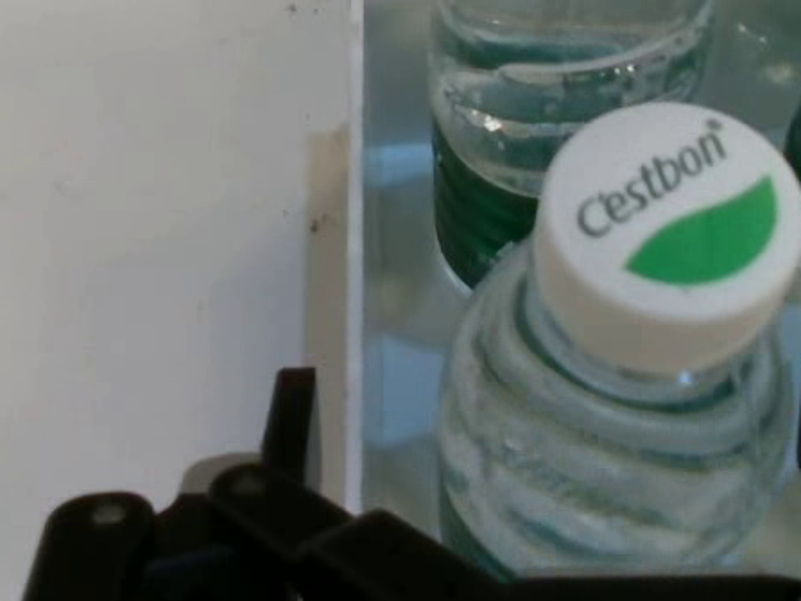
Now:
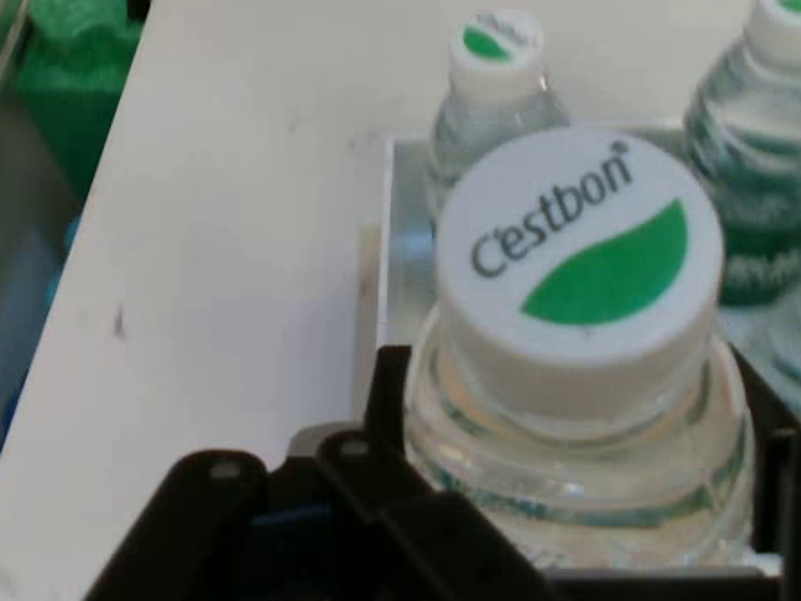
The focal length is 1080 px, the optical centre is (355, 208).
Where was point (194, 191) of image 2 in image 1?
[59, 80]
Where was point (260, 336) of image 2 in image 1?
[161, 302]
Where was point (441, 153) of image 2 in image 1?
[466, 1]
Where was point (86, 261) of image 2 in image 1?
out of view
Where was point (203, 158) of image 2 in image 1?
[72, 31]
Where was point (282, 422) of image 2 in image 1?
[196, 439]
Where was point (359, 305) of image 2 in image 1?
[311, 252]
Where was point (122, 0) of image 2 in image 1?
out of view
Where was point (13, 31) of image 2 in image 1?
out of view
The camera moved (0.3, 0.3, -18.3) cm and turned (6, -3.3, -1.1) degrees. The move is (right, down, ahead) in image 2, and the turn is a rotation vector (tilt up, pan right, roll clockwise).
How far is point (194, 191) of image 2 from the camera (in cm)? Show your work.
Match in image 1: (59, 80)
Lens distortion: small
With the camera's turn undone = (59, 80) rotated by (-6, 3.3, 1.1) degrees = (128, 190)
Disparity in x = 128 − 194 = -66 px
Pixels from centre = 128 − 355 = -227 px
Depth = (focal length × move right − pixels from centre × move ahead) ÷ disparity = (1080 × 0.3 − (-227) × (-18.3)) ÷ (-66) = (324 − 4154.1) ÷ (-66) = -3830.1 ÷ (-66) = 58.0 cm
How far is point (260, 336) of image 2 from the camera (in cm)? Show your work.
Match in image 1: (161, 302)
Lens distortion: small
With the camera's turn undone = (161, 302) rotated by (-6, 3.3, 1.1) degrees = (219, 413)
Disparity in y = 413 − 336 = 77 px
Pixels from centre = 413 − 208 = 205 px
Depth = (focal length × move down − pixels from centre × move ahead) ÷ disparity = (1080 × 0.3 − 205 × (-18.3)) ÷ 77 = (324 − (-3751.5)) ÷ 77 = 4075.5 ÷ 77 = 52.9 cm
